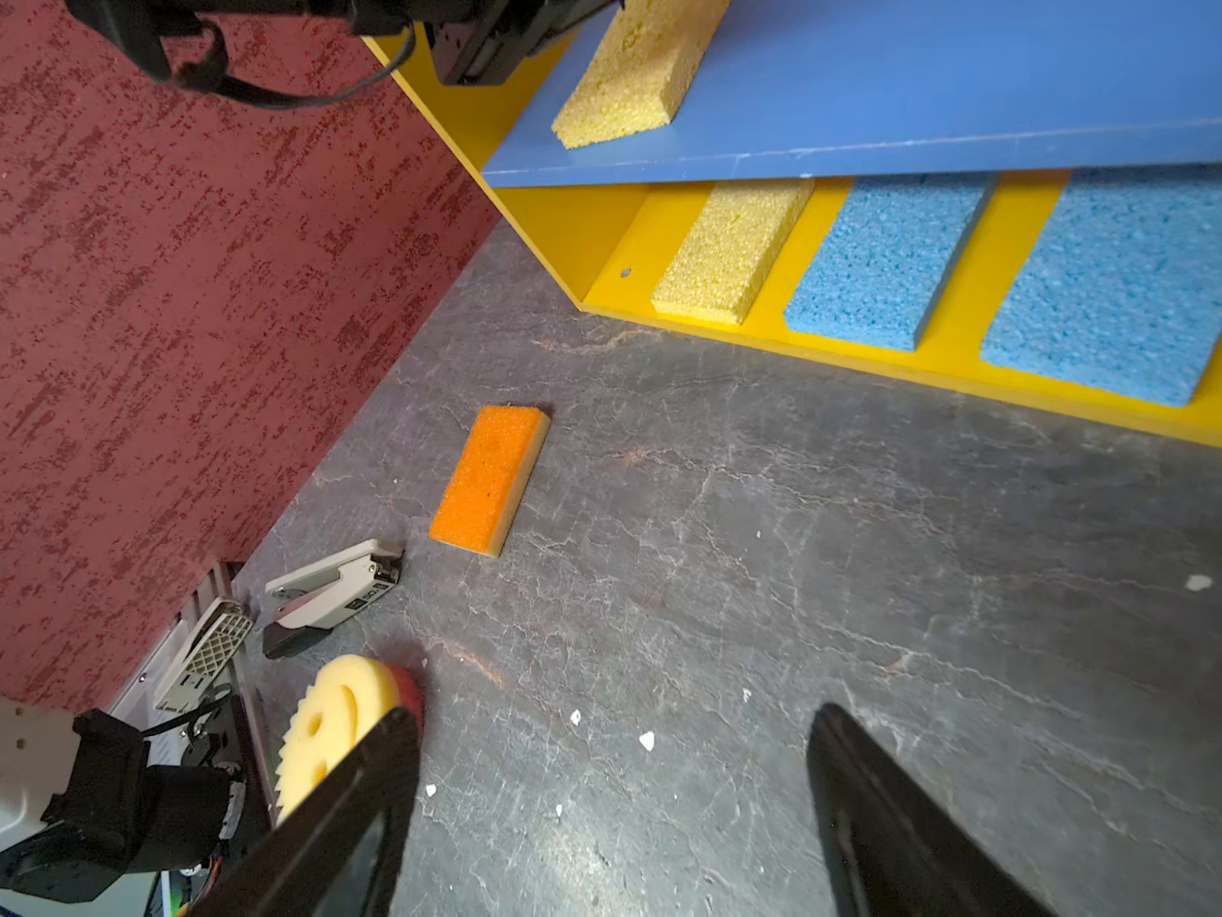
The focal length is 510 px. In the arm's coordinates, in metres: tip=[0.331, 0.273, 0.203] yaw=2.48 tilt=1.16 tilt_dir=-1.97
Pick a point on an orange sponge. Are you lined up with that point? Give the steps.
Orange sponge: pixel (484, 491)
Spot straight below the gripper: (826, 804)
Offset right in the picture ≈ -0.207 m
Offset up in the picture ≈ 0.197 m
Picture right, in the arm's axes = (cos(yaw), sin(yaw)) = (cos(2.48), sin(2.48)) = (-0.789, 0.614)
Picture up, in the arm's axes = (-sin(yaw), cos(yaw)) = (-0.614, -0.789)
Move = offset right · picture right + offset up · picture up = -0.207 · (-0.789, 0.614) + 0.197 · (-0.614, -0.789) = (0.042, -0.283) m
Goal = tip + move = (0.331, 0.273) + (0.042, -0.283) = (0.373, -0.010) m
Distance to move = √(0.042² + (-0.283)²) = 0.286 m
Lined up (within 0.02 m)? 0.286 ≥ 0.02, so no
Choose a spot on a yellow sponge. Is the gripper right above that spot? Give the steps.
Yellow sponge: pixel (626, 97)
Spot straight below the gripper: (826, 804)
Offset right in the picture ≈ 0.003 m
Offset up in the picture ≈ 0.279 m
Picture right, in the arm's axes = (cos(yaw), sin(yaw)) = (cos(2.48), sin(2.48)) = (-0.789, 0.614)
Picture up, in the arm's axes = (-sin(yaw), cos(yaw)) = (-0.614, -0.789)
Move = offset right · picture right + offset up · picture up = 0.003 · (-0.789, 0.614) + 0.279 · (-0.614, -0.789) = (-0.174, -0.218) m
Goal = tip + move = (0.331, 0.273) + (-0.174, -0.218) = (0.157, 0.055) m
Distance to move = √((-0.174)² + (-0.218)²) = 0.279 m
Lined up (within 0.02 m)? 0.279 ≥ 0.02, so no
